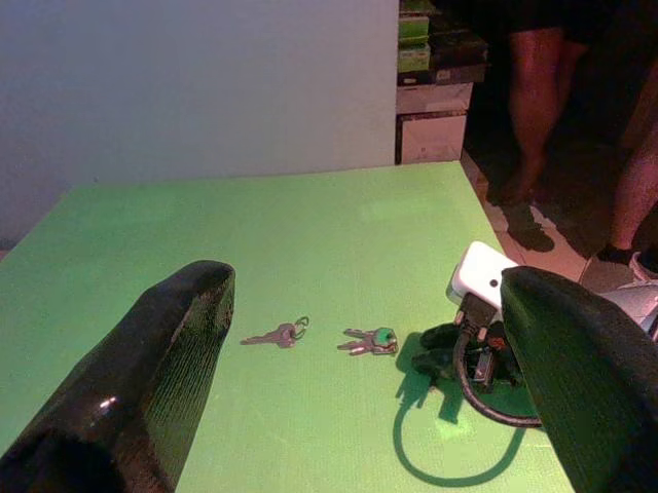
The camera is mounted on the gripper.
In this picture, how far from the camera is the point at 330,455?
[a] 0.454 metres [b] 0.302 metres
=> [b] 0.302 metres
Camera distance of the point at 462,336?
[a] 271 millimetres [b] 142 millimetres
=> [a] 271 millimetres
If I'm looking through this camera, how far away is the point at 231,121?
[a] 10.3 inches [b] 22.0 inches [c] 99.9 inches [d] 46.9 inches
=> [b] 22.0 inches
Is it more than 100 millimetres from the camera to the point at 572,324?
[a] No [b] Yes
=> [a] No
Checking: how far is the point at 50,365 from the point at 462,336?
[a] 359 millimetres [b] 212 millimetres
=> [a] 359 millimetres
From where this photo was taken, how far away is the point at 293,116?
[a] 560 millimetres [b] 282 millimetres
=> [a] 560 millimetres
